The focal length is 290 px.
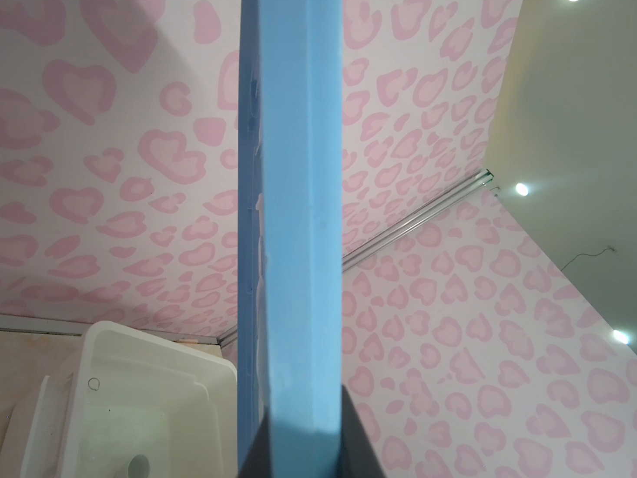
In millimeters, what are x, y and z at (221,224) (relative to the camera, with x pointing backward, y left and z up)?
(-545, 185, 25)

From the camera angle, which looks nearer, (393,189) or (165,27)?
(165,27)

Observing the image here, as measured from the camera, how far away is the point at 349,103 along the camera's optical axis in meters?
0.474

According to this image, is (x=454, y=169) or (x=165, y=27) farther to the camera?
(x=454, y=169)

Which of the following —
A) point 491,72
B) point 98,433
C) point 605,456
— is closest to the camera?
point 98,433

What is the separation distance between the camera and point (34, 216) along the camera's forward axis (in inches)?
14.21

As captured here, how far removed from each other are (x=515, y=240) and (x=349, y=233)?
0.449 m

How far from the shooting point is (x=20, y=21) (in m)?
0.231

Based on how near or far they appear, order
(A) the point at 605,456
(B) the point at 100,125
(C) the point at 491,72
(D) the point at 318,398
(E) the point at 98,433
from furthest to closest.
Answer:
(A) the point at 605,456, (C) the point at 491,72, (E) the point at 98,433, (B) the point at 100,125, (D) the point at 318,398

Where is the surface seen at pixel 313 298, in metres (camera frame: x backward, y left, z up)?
(-0.061, 0.001, -0.012)

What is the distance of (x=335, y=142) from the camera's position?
6.0cm

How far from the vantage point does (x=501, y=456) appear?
689 mm

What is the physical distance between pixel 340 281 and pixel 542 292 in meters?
0.897

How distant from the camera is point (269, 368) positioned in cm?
6.2

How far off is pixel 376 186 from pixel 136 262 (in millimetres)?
520

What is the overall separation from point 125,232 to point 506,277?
0.874 m

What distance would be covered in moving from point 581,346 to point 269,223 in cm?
92.4

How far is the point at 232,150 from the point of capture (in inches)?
16.96

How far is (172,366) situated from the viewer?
51.8 centimetres

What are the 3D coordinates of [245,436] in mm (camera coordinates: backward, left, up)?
(-225, 57, -142)

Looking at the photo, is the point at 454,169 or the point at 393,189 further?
the point at 454,169

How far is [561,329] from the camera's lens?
2.374 feet

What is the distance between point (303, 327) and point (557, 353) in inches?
35.14
